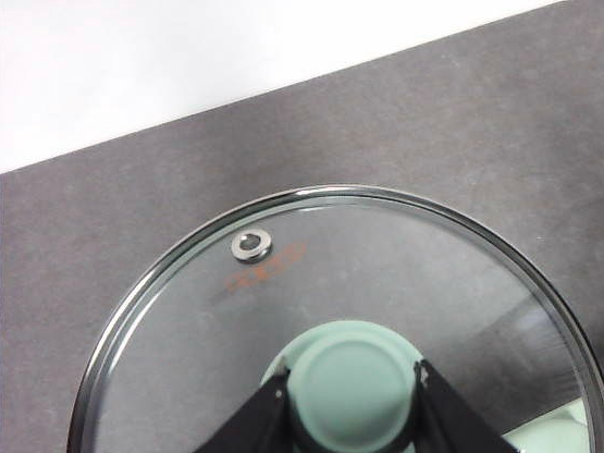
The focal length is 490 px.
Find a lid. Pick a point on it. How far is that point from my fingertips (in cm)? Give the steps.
Where the fingertips would meet: pixel (357, 380), depth ≈ 12.3 cm
Lid: pixel (293, 264), depth ≈ 17.4 cm
Forward = object depth − fingertip depth = 17.4 − 12.3 = 5.1 cm
Right of the fingertips ≈ -2.2 cm
Down from the fingertips ≈ -2.9 cm
Straight-line distance = √(forward² + right² + down²) = √(5.1² + (-2.2)² + (-2.9)²) = 6.3 cm
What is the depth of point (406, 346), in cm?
11.7
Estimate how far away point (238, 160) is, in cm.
46.2
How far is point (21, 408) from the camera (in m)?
0.367
